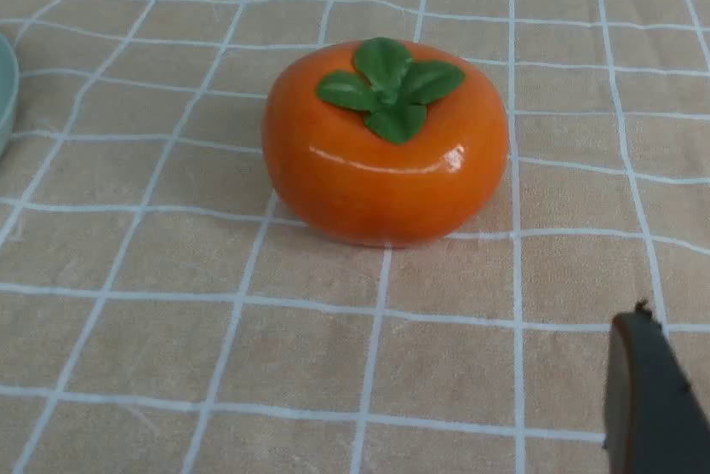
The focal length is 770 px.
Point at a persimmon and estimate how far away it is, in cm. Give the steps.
Position in the image: (387, 138)
Edge pixels: (262, 138), (508, 145)
Size in pixels = √((508 − 262)² + (145 − 138)²) = 246 px
Actual size ≈ 8.5 cm
Distance = focal length × actual size ÷ size in pixels = 770 × 8.5 ÷ 246 = 26.6 cm
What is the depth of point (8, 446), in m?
0.230
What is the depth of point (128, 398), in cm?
24.2
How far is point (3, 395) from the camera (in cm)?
24.2
